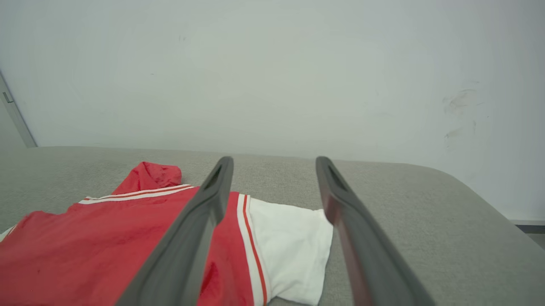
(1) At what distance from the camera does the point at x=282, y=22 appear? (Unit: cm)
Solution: Close to 49.7 cm.
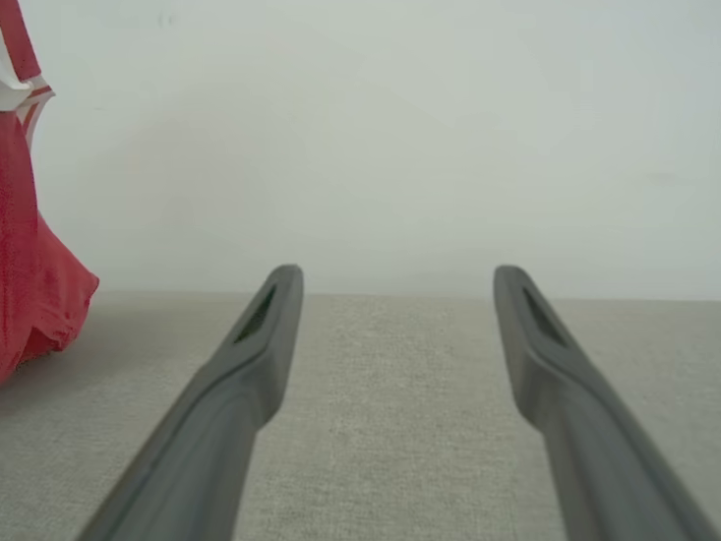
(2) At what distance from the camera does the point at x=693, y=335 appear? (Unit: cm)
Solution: Close to 35.7 cm.
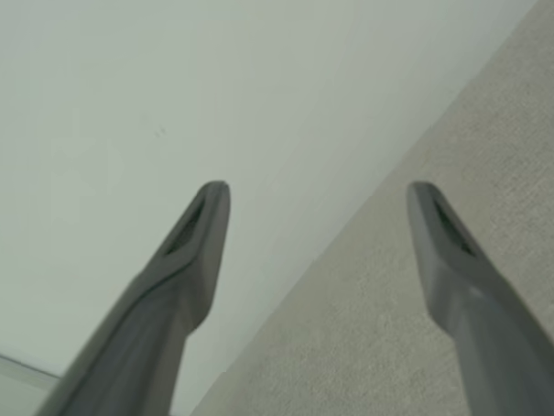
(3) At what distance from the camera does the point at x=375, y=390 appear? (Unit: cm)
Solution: Close to 30.7 cm.
